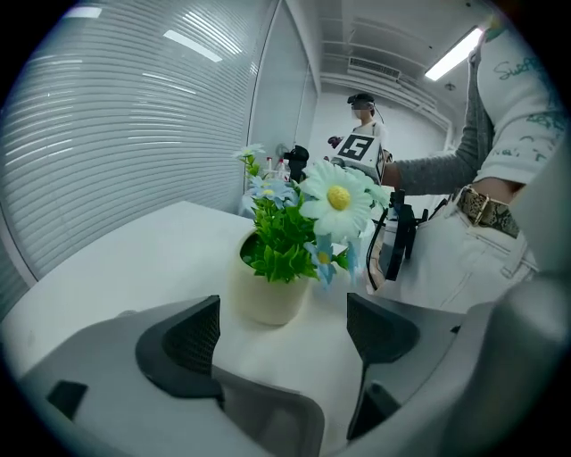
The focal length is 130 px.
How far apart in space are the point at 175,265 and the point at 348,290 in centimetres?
30.6

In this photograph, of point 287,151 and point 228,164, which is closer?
point 228,164

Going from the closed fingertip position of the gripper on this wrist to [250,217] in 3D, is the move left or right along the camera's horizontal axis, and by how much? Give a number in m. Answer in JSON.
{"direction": "left", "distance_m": 0.165}

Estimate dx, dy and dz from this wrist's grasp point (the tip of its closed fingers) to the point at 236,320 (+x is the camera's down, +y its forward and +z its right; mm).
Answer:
(59, 34, -68)

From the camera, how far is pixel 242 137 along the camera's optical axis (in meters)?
0.716

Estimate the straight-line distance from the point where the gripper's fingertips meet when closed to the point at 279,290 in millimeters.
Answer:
23

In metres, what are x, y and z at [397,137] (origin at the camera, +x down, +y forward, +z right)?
(-1.888, 1.926, 2.261)

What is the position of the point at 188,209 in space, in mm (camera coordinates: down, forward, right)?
(-68, 382, -315)

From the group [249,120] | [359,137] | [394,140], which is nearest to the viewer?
[359,137]

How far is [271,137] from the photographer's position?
1041 mm

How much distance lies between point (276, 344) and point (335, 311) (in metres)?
0.100

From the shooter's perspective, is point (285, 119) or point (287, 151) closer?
point (285, 119)

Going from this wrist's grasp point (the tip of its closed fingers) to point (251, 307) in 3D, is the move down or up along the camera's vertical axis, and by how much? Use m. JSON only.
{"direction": "down", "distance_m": 0.037}

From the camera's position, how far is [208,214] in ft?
1.223

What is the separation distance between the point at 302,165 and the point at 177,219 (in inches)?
63.11

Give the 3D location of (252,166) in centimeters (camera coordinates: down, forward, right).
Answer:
(-6.7, 13.2, -3.5)

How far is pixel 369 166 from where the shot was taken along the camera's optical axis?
177 millimetres

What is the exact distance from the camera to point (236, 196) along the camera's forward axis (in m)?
0.877

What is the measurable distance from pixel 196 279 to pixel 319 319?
0.629 feet

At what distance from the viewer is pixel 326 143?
237.1 centimetres

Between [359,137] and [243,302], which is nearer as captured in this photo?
[243,302]

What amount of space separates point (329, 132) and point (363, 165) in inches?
114.07

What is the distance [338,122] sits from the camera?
2170 millimetres

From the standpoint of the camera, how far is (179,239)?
0.249 m

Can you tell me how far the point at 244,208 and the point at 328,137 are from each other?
267.6cm

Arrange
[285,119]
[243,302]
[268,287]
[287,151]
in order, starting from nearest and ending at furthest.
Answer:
[268,287], [243,302], [285,119], [287,151]

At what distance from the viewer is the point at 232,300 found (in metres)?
0.166
